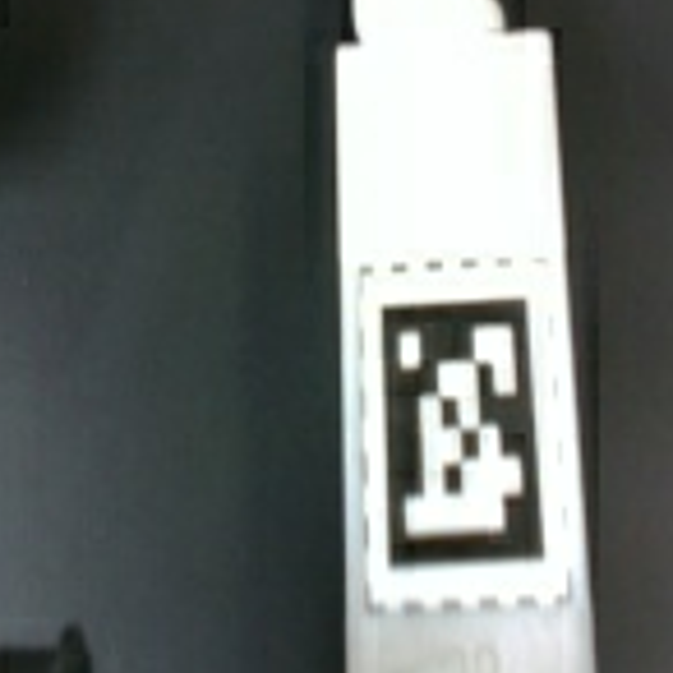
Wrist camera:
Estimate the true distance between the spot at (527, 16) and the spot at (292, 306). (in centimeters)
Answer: 5.5 centimeters
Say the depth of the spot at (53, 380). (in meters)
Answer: 0.126 meters
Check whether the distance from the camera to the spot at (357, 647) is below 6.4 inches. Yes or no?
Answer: Yes
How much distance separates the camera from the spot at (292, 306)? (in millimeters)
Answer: 128 millimeters
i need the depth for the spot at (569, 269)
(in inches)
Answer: 5.1 inches
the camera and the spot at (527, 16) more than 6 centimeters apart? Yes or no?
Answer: Yes
